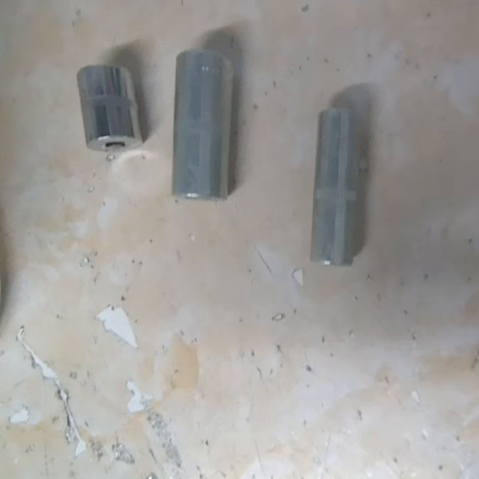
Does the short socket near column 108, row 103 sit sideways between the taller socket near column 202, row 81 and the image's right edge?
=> No
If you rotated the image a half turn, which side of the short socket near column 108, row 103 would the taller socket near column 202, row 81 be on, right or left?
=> Left
